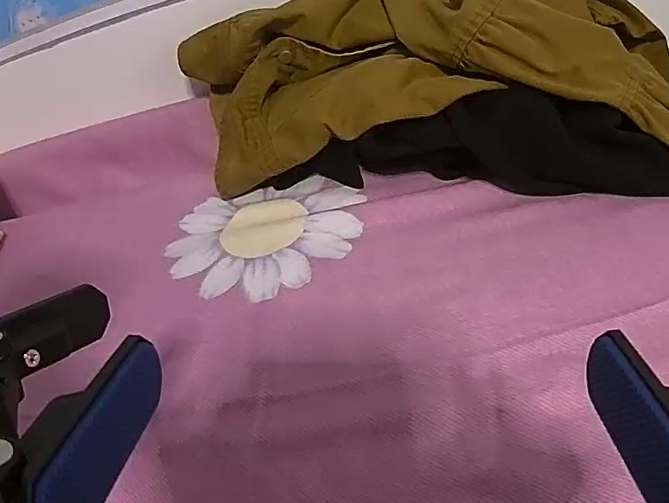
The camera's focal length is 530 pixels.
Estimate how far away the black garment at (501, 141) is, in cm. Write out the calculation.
Actual span: about 5.9 cm
Edges: (498, 185), (505, 89)
Span in the image = sqrt((505 - 498)^2 + (185 - 89)^2) = 96 px
Distance = focal length * actual span / span in the image = 530 * 5.9 / 96 = 32.6 cm
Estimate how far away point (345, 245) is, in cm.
30.9
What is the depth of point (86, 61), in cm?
44.0
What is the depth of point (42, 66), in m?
0.435
